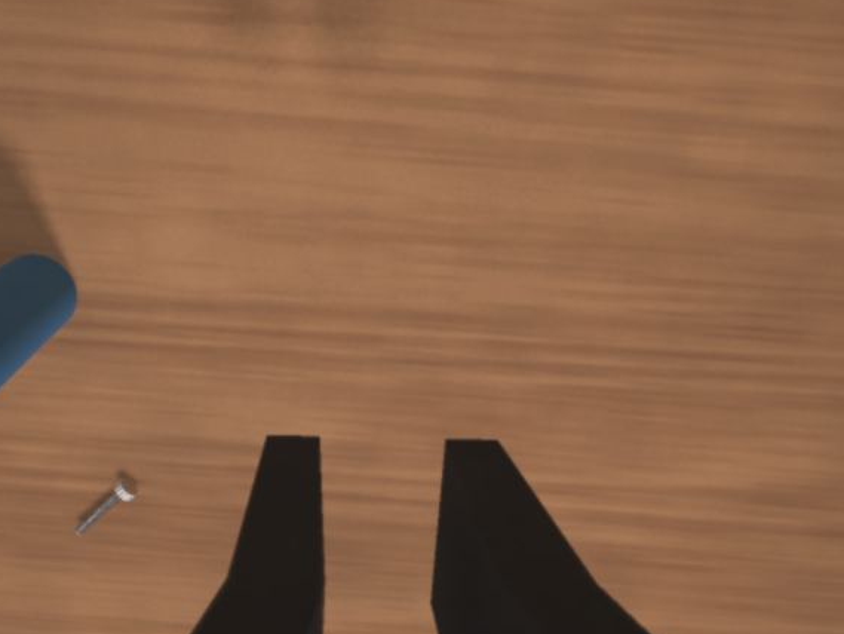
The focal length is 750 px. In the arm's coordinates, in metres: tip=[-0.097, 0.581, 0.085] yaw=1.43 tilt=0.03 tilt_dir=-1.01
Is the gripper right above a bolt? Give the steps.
Bolt: pixel (120, 493)
Going straight down, the gripper lands at: (347, 262)
Offset right in the image ≈ -0.069 m
Offset up in the image ≈ -0.075 m
Image right, in the arm's axes = (cos(yaw), sin(yaw)) = (cos(1.43), sin(1.43)) = (0.140, 0.990)
Image up, in the arm's axes = (-sin(yaw), cos(yaw)) = (-0.990, 0.140)
Move = offset right · image right + offset up · image up = -0.069 · (0.140, 0.990) + (-0.075) · (-0.990, 0.140) = (0.065, -0.079) m
New position = tip + move = (-0.097, 0.581) + (0.065, -0.079) = (-0.032, 0.502) m
Distance to move = √(0.065² + (-0.079)²) = 0.102 m
Lined up (within 0.02 m)? 0.102 ≥ 0.02, so no
